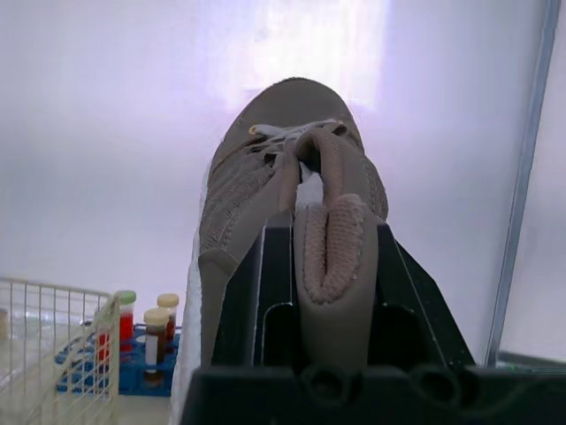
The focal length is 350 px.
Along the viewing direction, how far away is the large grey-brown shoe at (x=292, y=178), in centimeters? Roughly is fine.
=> 10
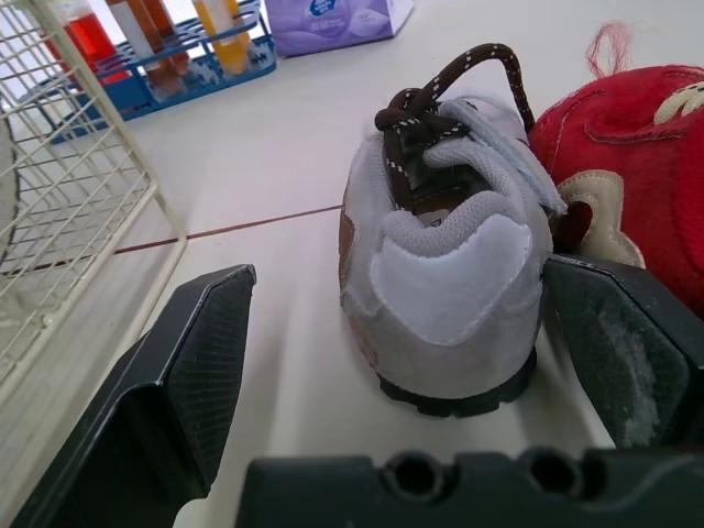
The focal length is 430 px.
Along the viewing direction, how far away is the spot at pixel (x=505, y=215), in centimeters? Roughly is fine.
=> 9
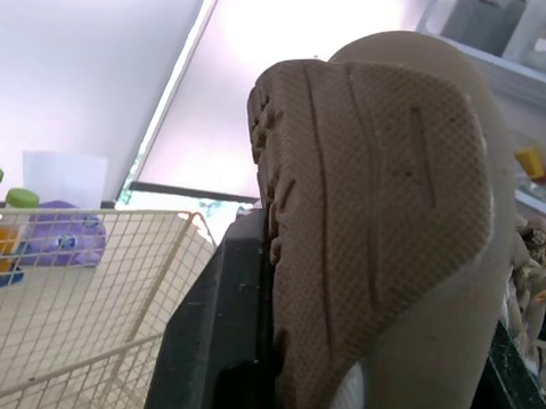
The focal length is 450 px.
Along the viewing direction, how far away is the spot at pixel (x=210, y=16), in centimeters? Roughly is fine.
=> 103
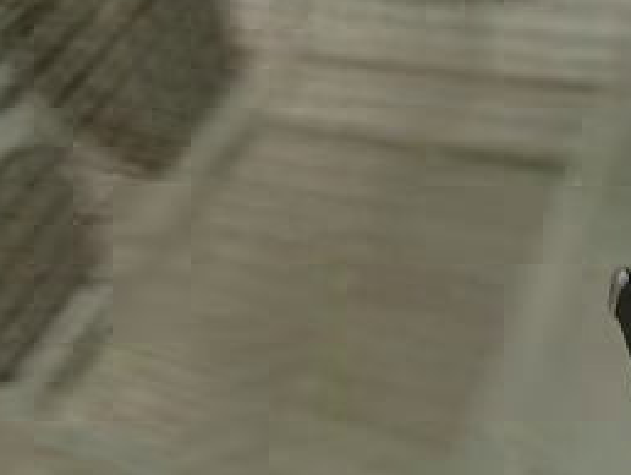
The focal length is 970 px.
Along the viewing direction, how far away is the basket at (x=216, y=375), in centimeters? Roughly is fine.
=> 33
